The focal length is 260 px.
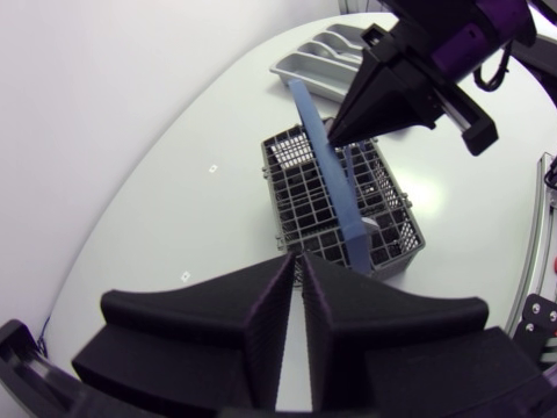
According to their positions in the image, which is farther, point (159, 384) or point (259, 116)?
point (259, 116)

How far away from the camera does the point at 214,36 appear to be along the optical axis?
66.8 cm

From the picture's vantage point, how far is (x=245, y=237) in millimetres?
453

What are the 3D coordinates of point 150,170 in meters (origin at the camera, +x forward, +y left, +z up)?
(0.627, 0.338, 0.096)

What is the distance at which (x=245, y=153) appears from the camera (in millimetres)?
542

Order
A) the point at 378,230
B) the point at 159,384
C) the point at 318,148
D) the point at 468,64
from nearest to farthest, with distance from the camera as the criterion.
1. the point at 159,384
2. the point at 468,64
3. the point at 318,148
4. the point at 378,230

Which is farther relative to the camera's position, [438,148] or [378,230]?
[438,148]

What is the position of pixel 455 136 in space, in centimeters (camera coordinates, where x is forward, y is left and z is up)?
(40.5, -33.5, 13.4)

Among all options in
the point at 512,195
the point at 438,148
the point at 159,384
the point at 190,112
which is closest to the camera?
the point at 159,384

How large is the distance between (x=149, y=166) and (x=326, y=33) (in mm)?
605

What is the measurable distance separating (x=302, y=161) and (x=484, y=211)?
31.0 centimetres

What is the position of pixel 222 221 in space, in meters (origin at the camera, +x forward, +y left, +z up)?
(0.483, 0.105, -0.023)

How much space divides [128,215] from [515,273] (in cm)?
79.9

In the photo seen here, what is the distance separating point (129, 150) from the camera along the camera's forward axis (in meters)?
0.63

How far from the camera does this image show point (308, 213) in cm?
34.5

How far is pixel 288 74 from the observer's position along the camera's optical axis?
0.54 metres

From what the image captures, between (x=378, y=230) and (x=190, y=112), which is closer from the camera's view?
(x=378, y=230)

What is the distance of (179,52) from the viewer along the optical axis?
61.1cm

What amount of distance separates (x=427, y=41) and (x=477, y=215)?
33.3 cm

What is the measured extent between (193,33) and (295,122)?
17.12 inches

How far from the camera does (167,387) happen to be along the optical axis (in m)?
0.03

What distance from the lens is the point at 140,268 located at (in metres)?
0.49

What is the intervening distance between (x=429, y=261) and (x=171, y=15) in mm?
815
